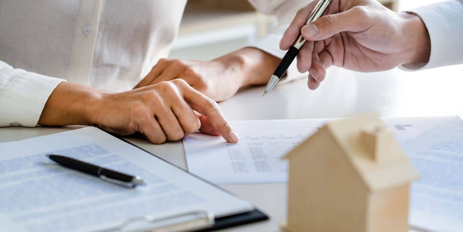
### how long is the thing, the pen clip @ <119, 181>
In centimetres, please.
4.2 cm

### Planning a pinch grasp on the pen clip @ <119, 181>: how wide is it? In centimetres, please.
0.4 cm

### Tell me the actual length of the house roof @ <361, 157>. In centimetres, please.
9.6 cm

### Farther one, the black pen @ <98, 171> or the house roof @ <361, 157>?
the black pen

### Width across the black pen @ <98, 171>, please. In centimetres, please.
1.1 cm

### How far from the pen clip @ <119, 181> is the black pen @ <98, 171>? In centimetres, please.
3.2 cm

